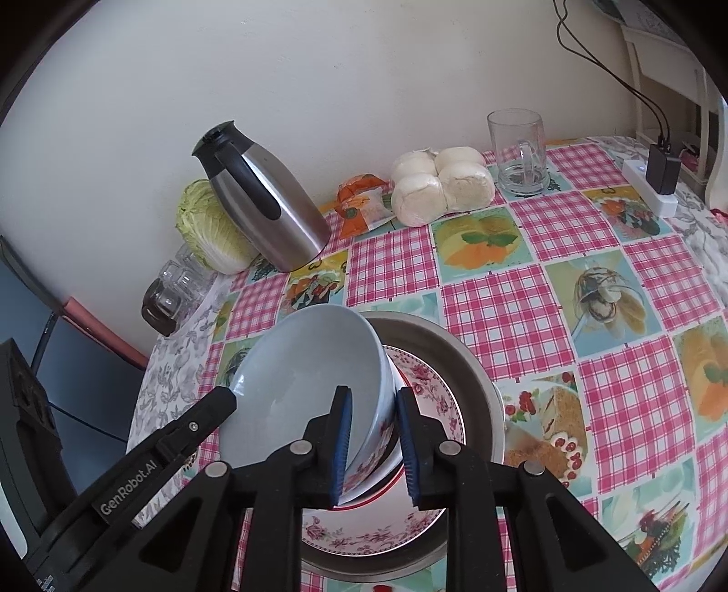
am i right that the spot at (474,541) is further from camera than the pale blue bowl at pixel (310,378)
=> No
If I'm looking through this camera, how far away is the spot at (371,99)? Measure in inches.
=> 15.6
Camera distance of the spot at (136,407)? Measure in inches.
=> 20.2
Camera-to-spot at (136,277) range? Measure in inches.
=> 29.8
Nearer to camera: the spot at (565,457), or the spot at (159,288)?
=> spot at (565,457)
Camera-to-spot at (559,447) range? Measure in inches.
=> 7.0
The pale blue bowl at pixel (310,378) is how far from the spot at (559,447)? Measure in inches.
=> 8.3
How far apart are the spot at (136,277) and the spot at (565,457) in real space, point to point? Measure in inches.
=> 47.7
